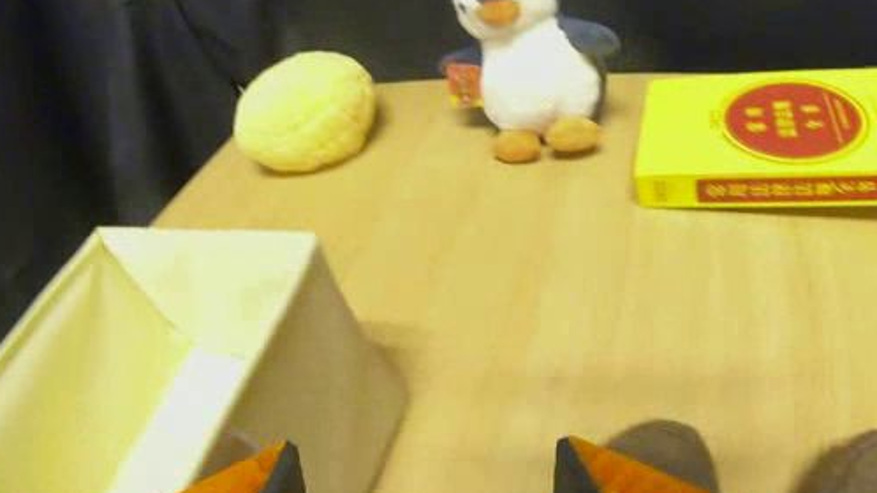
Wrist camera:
- Suppose something hits the yellow book on the side next to the plush penguin. Does the yellow book move right or left in the image?
- right
- Suppose a robot must pull the yellow book, not push it, so it ends up further off-centre in the image. Which side of the yellow book should the gripper hold, right or left?
- right
- Nudging the pale cream storage box @ (x=101, y=388) so it sits further from the image's vertical centre line means moving it which way, right or left?
- left
- In a horizontally flipped print of this photo, which half, right or left, should you tell a friend to check for the yellow round cushion @ (x=305, y=111)?
- right
- Would the horizontal pixel coordinate of the centre be larger than that of the pale cream storage box @ (x=101, y=388)?
- yes
